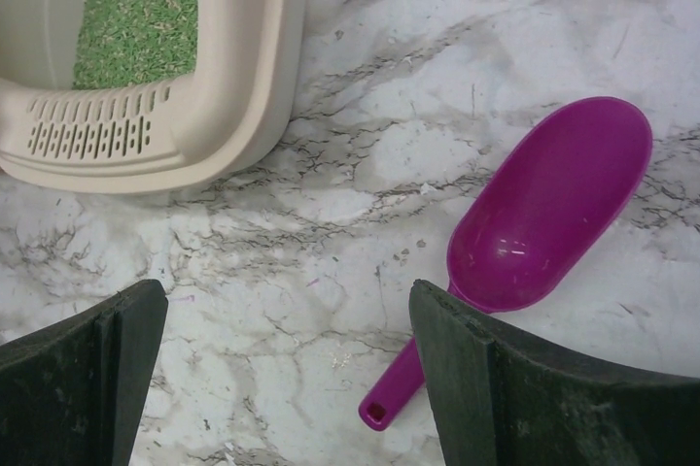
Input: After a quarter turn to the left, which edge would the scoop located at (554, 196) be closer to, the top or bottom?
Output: top
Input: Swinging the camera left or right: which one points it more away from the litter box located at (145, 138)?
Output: right
